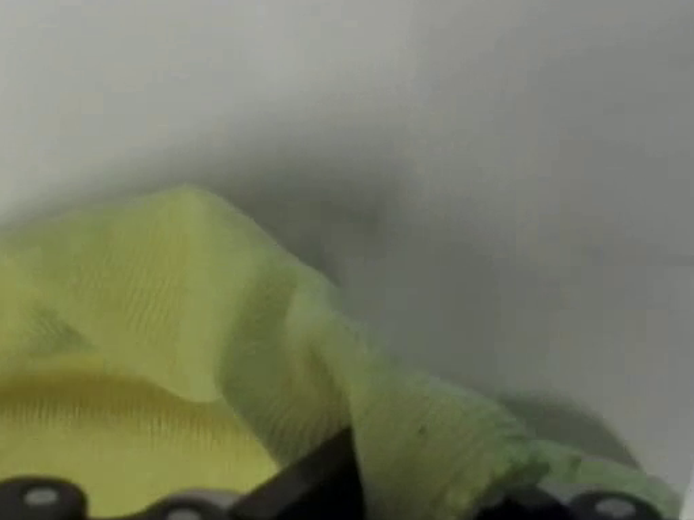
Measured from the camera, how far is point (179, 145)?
10.32 inches

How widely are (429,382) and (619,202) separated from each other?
0.439 feet

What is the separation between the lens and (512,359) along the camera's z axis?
0.29m

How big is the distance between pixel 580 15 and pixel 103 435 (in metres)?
0.16

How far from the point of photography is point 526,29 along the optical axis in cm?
26.1

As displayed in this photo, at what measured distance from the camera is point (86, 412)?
0.867 feet

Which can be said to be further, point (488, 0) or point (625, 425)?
point (625, 425)

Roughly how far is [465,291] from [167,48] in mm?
104

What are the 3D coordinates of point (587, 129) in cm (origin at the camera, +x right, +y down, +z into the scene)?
(6.0, -3.3, 27.1)

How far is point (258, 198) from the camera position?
0.883 ft

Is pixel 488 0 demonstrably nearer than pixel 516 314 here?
Yes

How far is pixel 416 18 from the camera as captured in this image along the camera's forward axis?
0.844 feet

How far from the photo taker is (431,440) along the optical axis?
151 mm

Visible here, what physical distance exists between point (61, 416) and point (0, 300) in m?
0.04

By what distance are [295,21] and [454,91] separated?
0.04 m

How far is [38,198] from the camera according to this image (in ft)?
0.86

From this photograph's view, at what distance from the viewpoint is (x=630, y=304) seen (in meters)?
0.29

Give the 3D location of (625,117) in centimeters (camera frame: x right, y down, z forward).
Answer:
(6.9, -3.6, 27.0)

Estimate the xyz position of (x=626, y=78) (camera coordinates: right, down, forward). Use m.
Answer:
(0.068, -0.045, 0.267)

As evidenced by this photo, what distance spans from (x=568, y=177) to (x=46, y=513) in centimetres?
19.0
